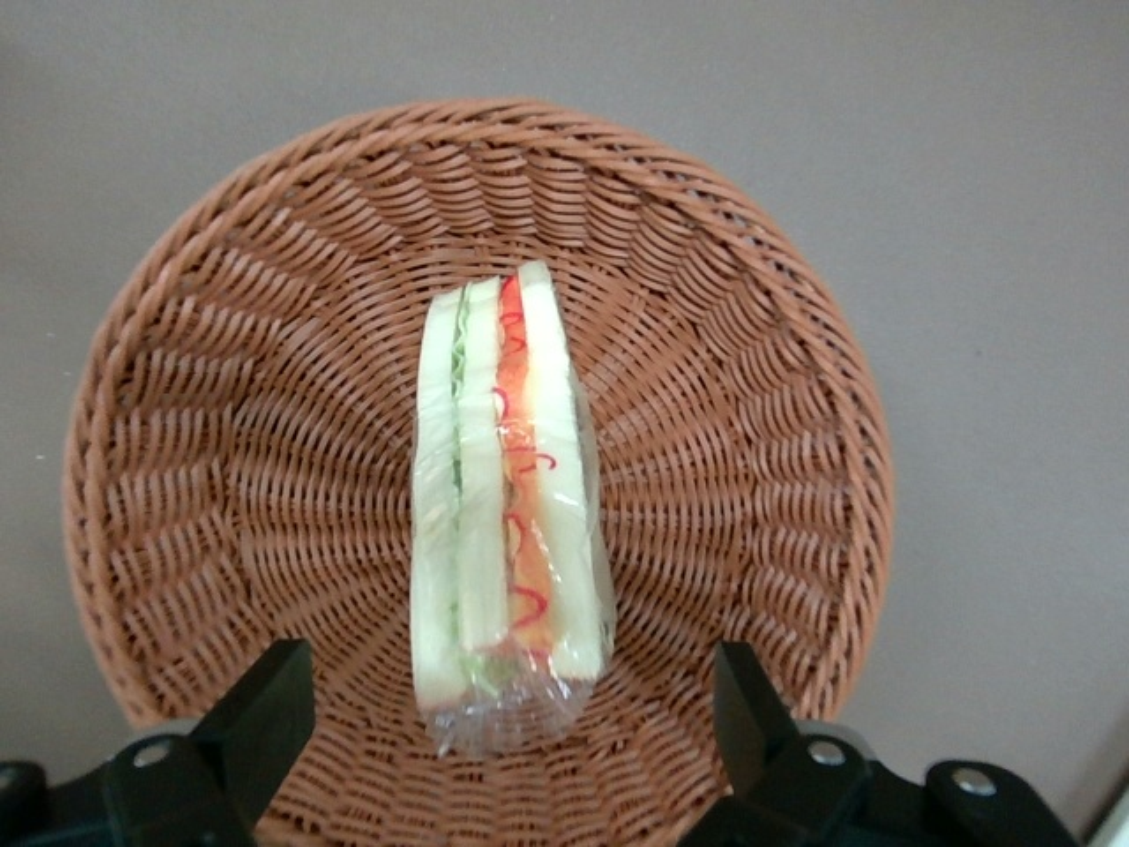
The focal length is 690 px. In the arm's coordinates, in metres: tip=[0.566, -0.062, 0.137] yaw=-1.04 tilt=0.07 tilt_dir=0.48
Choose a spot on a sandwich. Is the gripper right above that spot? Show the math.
Sandwich: at (501, 539)
Where the gripper would land: (520, 641)
Offset right in the picture: about -0.005 m
Offset up in the picture: about 0.023 m
Picture right, in the arm's axes = (cos(yaw), sin(yaw)) = (cos(-1.04), sin(-1.04)) = (0.506, -0.862)
Picture up, in the arm's axes = (-sin(yaw), cos(yaw)) = (0.862, 0.506)
Move = offset right * picture right + offset up * picture up = -0.005 * (0.506, -0.862) + 0.023 * (0.862, 0.506) = (0.017, 0.016) m
Goal = tip + move = (0.566, -0.062) + (0.017, 0.016) = (0.583, -0.046) m
Distance to move = sqrt(0.017^2 + 0.016^2) = 0.023 m
Lined up (within 0.02 m)? 0.023 >= 0.02, so no
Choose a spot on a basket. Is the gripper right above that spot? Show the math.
Basket: at (743, 352)
Where the gripper would land: (520, 641)
Offset right in the picture: about 0.081 m
Offset up in the picture: about 0.073 m
Picture right, in the arm's axes = (cos(yaw), sin(yaw)) = (cos(-1.04), sin(-1.04)) = (0.506, -0.862)
Picture up, in the arm's axes = (-sin(yaw), cos(yaw)) = (0.862, 0.506)
Move = offset right * picture right + offset up * picture up = 0.081 * (0.506, -0.862) + 0.073 * (0.862, 0.506) = (0.104, -0.033) m
Goal = tip + move = (0.566, -0.062) + (0.104, -0.033) = (0.670, -0.095) m
Distance to move = sqrt(0.104^2 + (-0.033)^2) = 0.109 m
Lined up (within 0.02 m)? 0.109 >= 0.02, so no
